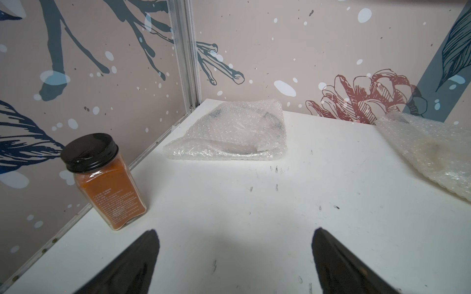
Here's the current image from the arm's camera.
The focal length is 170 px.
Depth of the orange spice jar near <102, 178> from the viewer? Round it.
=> 16 cm
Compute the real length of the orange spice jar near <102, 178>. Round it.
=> 11 cm
